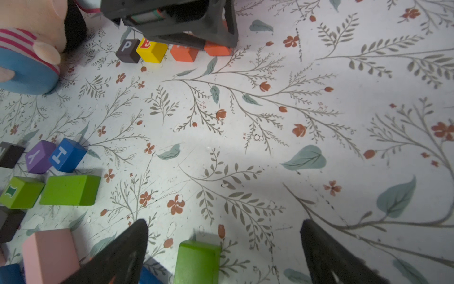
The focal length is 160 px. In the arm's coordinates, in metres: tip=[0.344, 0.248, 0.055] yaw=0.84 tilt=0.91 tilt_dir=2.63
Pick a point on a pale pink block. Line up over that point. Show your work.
Pale pink block: at (51, 261)
Spot straight below the gripper: (238, 226)
Offset right in the image ≈ -0.163 m
Offset up in the image ≈ -0.028 m
Image right, in the arm's axes = (cos(yaw), sin(yaw)) = (cos(0.84), sin(0.84)) = (0.667, 0.745)
Image up, in the arm's axes = (-sin(yaw), cos(yaw)) = (-0.745, 0.667)
Move = offset right × image right + offset up × image up = -0.163 × (0.667, 0.745) + (-0.028) × (-0.745, 0.667) = (-0.088, -0.140) m
Target = tip + move = (0.344, 0.248) + (-0.088, -0.140) = (0.256, 0.108) m
Distance to move = √((-0.088)² + (-0.140)²) = 0.165 m
Already lined up (within 0.02 m)? 0.165 ≥ 0.02, so no
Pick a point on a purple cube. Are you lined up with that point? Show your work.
Purple cube: at (37, 157)
Spot straight below the gripper: (238, 226)
Offset right in the image ≈ -0.254 m
Offset up in the image ≈ 0.069 m
Image right, in the arm's axes = (cos(yaw), sin(yaw)) = (cos(0.84), sin(0.84)) = (0.667, 0.745)
Image up, in the arm's axes = (-sin(yaw), cos(yaw)) = (-0.745, 0.667)
Move = offset right × image right + offset up × image up = -0.254 × (0.667, 0.745) + 0.069 × (-0.745, 0.667) = (-0.221, -0.143) m
Target = tip + move = (0.344, 0.248) + (-0.221, -0.143) = (0.123, 0.105) m
Distance to move = √((-0.221)² + (-0.143)²) = 0.263 m
Lined up (within 0.02 m)? 0.263 ≥ 0.02, so no
